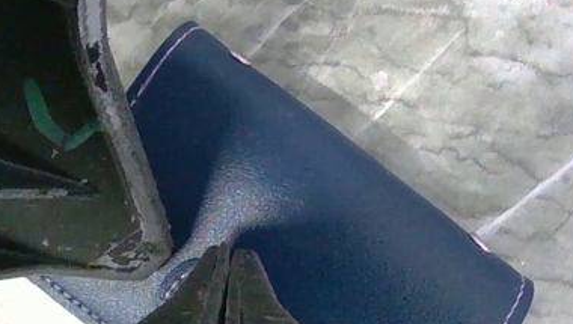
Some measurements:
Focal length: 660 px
Is point (214,65) less than 6.7 centimetres out from the lens?
(a) Yes (b) No
(b) No
depth of point (407,208)
(a) 15.6 centimetres (b) 74.1 centimetres (c) 7.2 centimetres (d) 34.1 centimetres
(a) 15.6 centimetres
Looking at this photo, is point (318,106) or point (70,53) farther from where the picture was taken?
(a) point (70,53) (b) point (318,106)
(b) point (318,106)
I'd like the distance from the camera to point (137,187).
(a) 60.1 centimetres (b) 20.9 centimetres (c) 35.4 centimetres (d) 12.3 centimetres
(d) 12.3 centimetres
depth of point (222,86)
(a) 31.3 centimetres (b) 15.7 centimetres (c) 7.9 centimetres (d) 62.4 centimetres
(b) 15.7 centimetres
What's the z-distance of point (564,18) from the camera?
(a) 5.5 centimetres (b) 9.5 centimetres (c) 16.3 centimetres (d) 3.2 centimetres
(c) 16.3 centimetres
